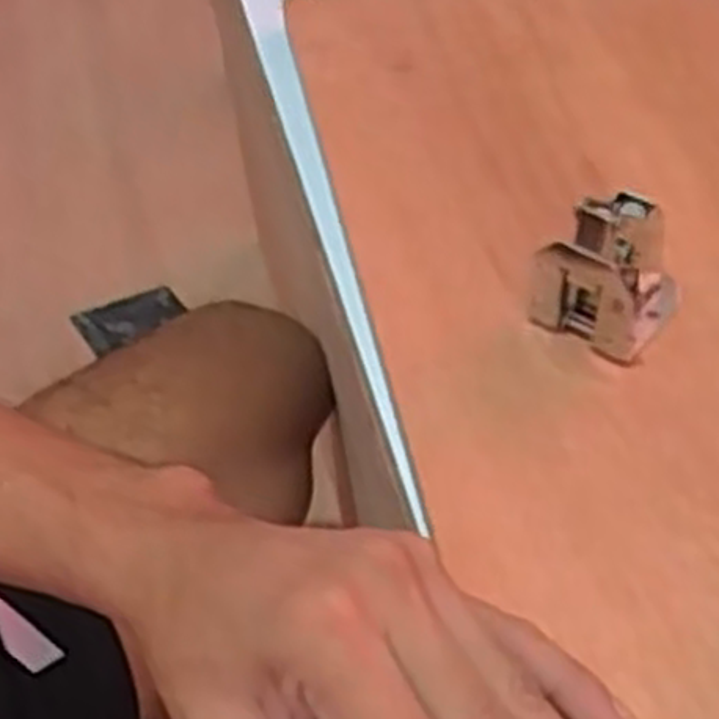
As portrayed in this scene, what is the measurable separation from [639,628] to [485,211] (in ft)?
0.66

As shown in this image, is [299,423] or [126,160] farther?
[126,160]

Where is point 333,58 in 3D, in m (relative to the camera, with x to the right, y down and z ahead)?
(-0.013, -0.147, 0.585)

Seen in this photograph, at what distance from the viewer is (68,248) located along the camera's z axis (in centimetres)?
114.1

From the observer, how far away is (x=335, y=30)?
603 mm

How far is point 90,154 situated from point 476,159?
0.82 metres

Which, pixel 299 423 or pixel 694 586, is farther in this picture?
pixel 299 423

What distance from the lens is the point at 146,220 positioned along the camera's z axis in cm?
114.4

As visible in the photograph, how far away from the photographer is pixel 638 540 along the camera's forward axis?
1.243 ft

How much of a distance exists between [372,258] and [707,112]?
6.83 inches

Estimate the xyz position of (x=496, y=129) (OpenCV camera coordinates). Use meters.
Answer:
(0.061, -0.103, 0.537)

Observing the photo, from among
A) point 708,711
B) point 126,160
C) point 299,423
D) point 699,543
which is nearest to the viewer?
point 708,711

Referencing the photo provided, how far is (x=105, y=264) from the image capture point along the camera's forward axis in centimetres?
111.5

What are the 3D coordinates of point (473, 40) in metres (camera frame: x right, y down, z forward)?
(0.055, -0.155, 0.585)

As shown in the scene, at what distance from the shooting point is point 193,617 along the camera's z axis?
1.070ft

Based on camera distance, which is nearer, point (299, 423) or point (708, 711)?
point (708, 711)

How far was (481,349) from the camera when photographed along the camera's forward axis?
1.464 feet

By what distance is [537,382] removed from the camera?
16.98 inches

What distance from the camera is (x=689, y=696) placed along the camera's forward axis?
1.120ft

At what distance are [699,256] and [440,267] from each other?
102 millimetres

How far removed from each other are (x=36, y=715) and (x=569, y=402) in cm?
27.6

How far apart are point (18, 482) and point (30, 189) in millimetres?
894

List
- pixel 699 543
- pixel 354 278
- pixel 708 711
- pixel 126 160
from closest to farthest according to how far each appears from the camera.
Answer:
pixel 708 711 < pixel 699 543 < pixel 354 278 < pixel 126 160
